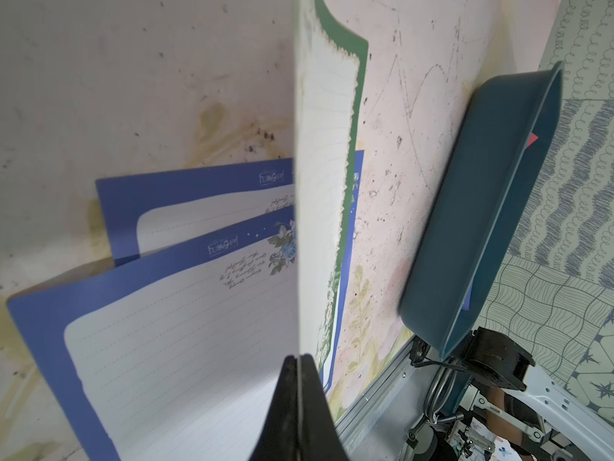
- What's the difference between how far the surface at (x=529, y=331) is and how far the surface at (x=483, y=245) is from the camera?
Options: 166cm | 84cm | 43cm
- 43cm
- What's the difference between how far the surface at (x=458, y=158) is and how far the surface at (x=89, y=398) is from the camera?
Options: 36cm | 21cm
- 21cm
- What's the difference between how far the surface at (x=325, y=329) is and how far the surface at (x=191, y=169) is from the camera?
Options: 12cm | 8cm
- 12cm
